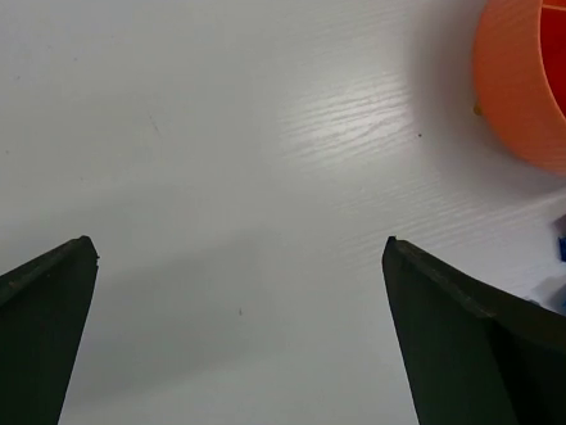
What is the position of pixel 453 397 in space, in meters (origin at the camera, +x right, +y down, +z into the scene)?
(0.033, 0.036, 0.102)

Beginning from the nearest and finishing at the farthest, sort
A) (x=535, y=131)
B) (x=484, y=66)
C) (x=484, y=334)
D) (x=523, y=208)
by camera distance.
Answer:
1. (x=484, y=334)
2. (x=535, y=131)
3. (x=484, y=66)
4. (x=523, y=208)

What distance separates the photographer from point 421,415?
122 mm

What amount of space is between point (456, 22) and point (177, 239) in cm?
22.8

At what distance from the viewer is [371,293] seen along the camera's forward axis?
335mm

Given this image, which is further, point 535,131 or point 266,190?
point 266,190

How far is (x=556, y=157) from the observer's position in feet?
0.88

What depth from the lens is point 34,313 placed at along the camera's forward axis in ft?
0.36

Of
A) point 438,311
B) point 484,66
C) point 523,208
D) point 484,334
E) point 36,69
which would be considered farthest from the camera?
point 523,208

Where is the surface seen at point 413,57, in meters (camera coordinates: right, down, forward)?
(0.085, -0.101, 0.324)

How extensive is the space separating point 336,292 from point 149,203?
0.440 feet

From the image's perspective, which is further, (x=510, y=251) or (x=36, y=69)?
(x=510, y=251)

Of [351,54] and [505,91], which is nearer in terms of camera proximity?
[505,91]

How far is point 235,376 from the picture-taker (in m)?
0.33

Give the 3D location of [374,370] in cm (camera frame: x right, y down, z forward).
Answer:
(6.0, 10.4, 34.0)

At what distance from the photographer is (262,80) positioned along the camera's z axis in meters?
0.32

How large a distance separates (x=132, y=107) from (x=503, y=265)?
26.3 cm

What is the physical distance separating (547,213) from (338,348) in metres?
0.17

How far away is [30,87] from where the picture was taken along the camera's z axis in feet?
1.00

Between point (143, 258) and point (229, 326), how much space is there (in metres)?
0.07

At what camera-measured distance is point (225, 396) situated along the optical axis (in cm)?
33.3

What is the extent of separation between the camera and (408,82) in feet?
1.07

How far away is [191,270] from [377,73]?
17.4 centimetres
